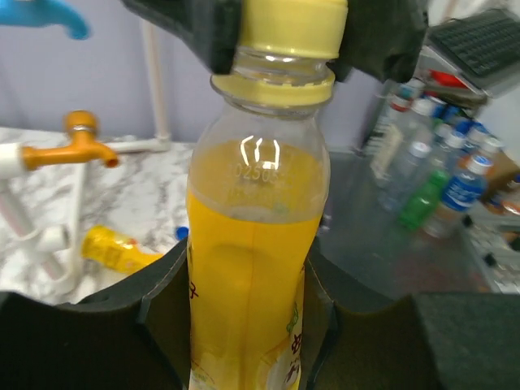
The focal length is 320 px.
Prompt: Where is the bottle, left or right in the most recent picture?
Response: right

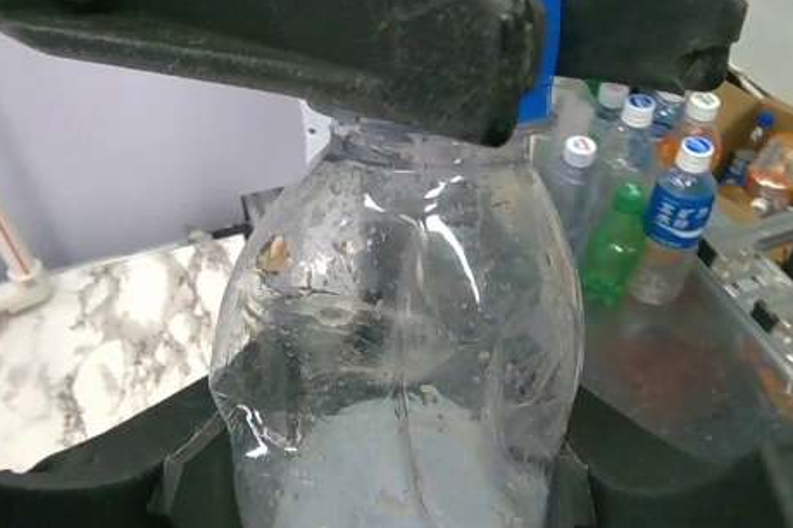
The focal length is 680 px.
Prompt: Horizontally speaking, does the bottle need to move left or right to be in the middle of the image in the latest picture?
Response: left

